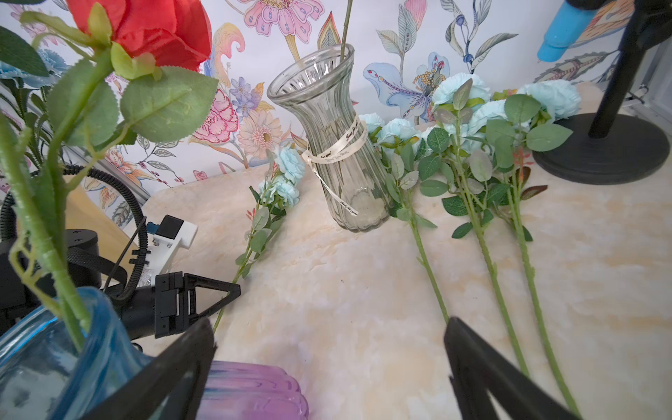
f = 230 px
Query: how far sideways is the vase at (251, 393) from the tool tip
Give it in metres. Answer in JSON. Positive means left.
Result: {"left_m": 0.062}
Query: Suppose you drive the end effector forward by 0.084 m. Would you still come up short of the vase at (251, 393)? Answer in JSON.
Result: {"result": false}
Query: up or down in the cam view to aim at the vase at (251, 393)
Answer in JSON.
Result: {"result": "down"}
